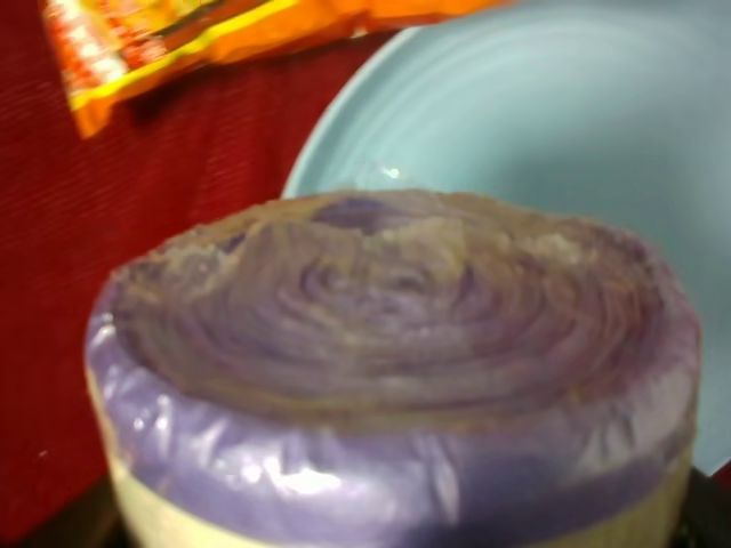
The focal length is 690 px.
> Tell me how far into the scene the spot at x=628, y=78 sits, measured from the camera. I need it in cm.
26.5 centimeters
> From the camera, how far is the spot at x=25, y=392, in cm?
27.9 centimeters
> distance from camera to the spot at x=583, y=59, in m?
0.259 meters
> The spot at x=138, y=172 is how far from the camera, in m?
0.260 meters
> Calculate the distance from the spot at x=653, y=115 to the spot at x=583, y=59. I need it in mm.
37 millimeters
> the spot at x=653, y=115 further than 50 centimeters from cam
No
